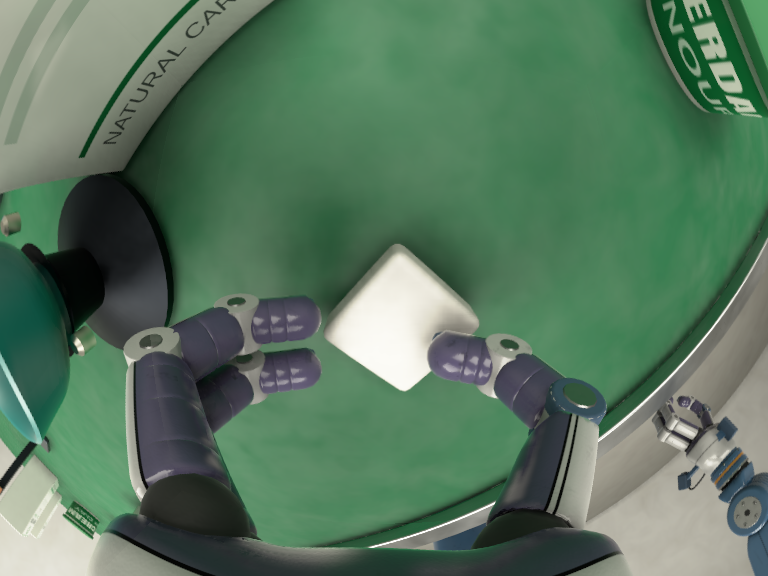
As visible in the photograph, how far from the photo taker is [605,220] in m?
0.124

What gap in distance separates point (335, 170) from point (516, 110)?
8.4cm

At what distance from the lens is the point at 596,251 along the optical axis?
0.428 ft

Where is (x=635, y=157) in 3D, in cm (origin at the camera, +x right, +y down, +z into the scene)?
(13.6, -7.0, 11.1)

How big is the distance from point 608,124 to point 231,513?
0.193 metres

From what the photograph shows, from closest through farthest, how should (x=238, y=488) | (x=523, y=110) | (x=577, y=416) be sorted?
1. (x=577, y=416)
2. (x=523, y=110)
3. (x=238, y=488)

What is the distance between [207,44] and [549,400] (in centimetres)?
18.4

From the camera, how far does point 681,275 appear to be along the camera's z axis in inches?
5.39

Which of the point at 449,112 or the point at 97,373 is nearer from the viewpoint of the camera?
the point at 449,112

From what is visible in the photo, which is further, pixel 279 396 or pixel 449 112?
pixel 279 396

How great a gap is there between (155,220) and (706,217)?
1.135 feet

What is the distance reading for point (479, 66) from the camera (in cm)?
9.9

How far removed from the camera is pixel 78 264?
9.0 centimetres

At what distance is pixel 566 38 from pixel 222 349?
0.638 ft

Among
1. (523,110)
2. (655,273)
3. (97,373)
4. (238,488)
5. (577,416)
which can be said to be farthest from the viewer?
(238,488)

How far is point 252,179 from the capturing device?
0.116 meters

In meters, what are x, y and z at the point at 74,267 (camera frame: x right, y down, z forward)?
(-0.146, -0.010, 0.087)

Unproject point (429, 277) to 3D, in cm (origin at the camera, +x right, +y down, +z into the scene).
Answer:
(1.8, -0.4, 11.5)

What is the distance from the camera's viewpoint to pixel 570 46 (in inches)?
3.58

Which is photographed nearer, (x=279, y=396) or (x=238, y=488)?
(x=279, y=396)

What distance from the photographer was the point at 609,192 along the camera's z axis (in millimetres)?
119

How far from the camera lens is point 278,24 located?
0.292 ft
